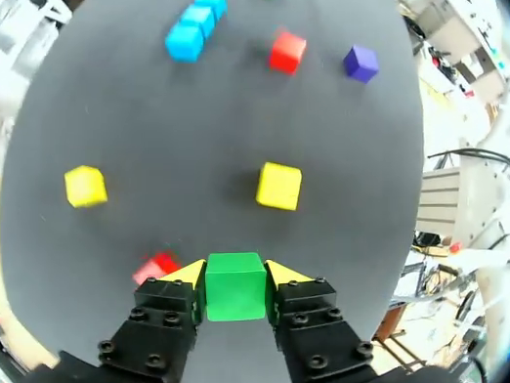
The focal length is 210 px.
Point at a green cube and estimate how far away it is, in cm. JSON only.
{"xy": [235, 278], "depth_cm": 9.0}
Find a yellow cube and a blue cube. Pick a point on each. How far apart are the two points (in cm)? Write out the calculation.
Yellow cube: at (280, 181), depth ≈ 15.7 cm
Blue cube: at (185, 41), depth ≈ 16.8 cm
Difference across the image ≈ 16.7 cm
Depth difference = 16.8 - 15.7 = 1.1 cm
Distance = √(difference across the image² + depth difference²) = √(16.7² + 1.1²) = 16.7 cm
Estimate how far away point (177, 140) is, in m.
0.191
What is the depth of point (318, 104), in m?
0.191
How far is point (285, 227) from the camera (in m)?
0.184
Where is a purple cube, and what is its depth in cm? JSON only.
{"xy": [361, 61], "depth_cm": 16.4}
